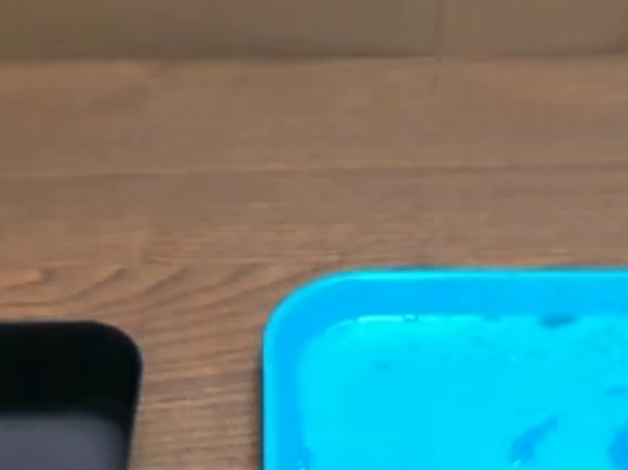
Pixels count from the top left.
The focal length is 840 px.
| the spot at (197, 272) or the spot at (220, 396) farther away | The spot at (197, 272) |
| camera-to-spot at (192, 104) distance | 0.549 m |
| distance between the spot at (479, 329) and the spot at (585, 331) | 0.045 m |
| the spot at (585, 331) distance to camera | 0.369 m |
